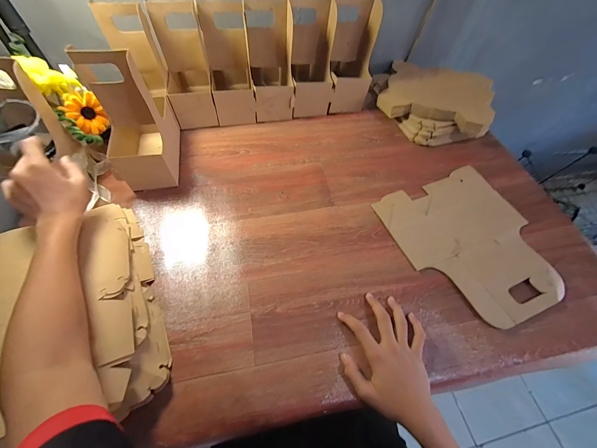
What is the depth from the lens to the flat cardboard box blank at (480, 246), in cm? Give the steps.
Edges: (429, 183), (526, 320)
True size across the line of sight ≈ 31.5 cm
Apparent size = √((526 - 429)² + (320 - 183)²) = 168 px
Focal length ≈ 260 px
Distance from the camera = focal length · true size / apparent size = 260 · 31.5 / 168 = 48.8 cm
